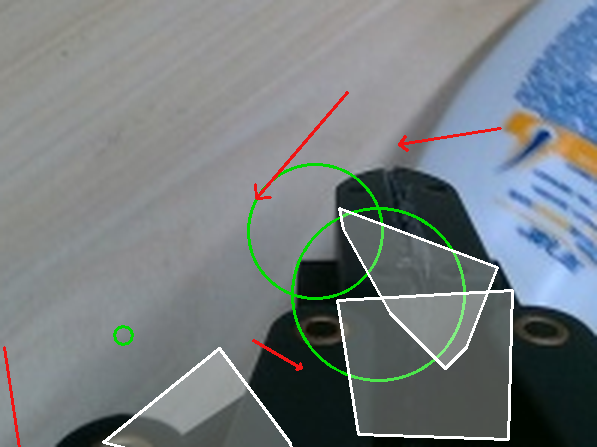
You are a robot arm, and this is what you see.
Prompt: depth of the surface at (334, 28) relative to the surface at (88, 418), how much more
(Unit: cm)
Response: 4.8 cm

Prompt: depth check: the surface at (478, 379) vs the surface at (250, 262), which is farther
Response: the surface at (250, 262)

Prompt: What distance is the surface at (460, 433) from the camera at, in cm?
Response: 8.1 cm

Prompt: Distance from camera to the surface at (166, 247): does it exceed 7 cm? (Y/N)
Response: Y

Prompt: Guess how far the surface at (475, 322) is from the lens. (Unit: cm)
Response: 7.7 cm

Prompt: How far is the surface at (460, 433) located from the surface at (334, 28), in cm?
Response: 14.7 cm

